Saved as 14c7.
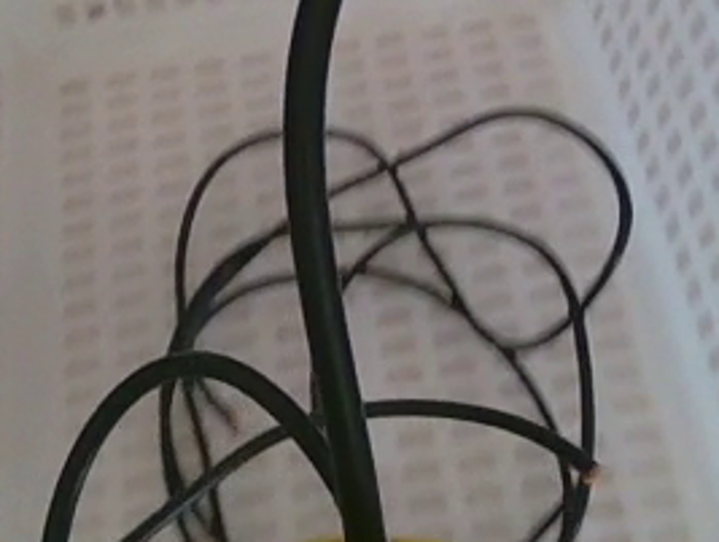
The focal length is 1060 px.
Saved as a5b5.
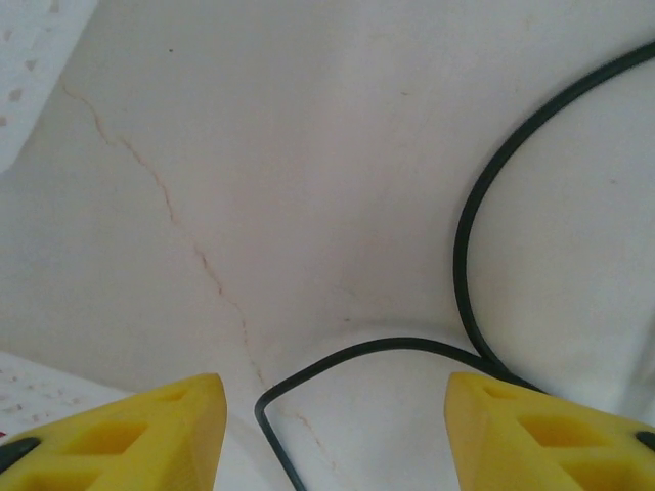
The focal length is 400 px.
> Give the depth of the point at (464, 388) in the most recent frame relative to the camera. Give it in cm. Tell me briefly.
About 8.2 cm.
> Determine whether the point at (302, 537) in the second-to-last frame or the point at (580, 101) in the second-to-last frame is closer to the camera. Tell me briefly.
It's the point at (302, 537) in the second-to-last frame.
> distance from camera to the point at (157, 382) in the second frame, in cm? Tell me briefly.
It's 15.8 cm away.
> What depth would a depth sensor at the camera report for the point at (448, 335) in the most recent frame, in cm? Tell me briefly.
I'd say 10.9 cm.
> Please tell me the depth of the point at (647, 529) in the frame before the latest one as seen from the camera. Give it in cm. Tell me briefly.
29.2 cm or so.
